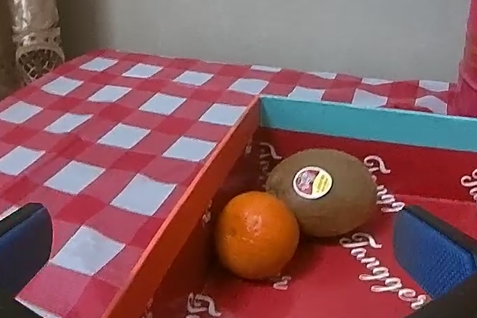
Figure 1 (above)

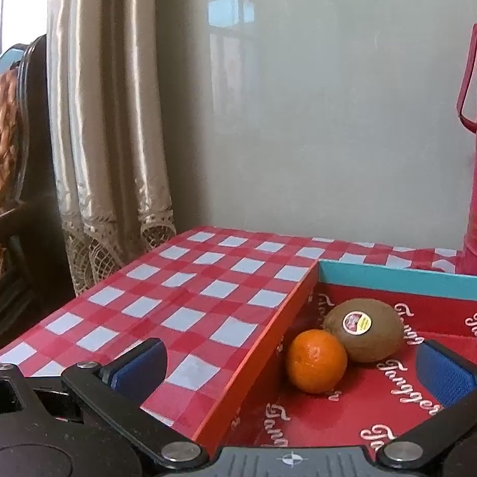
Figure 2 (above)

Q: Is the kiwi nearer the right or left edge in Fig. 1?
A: right
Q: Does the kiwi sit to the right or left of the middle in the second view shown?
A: right
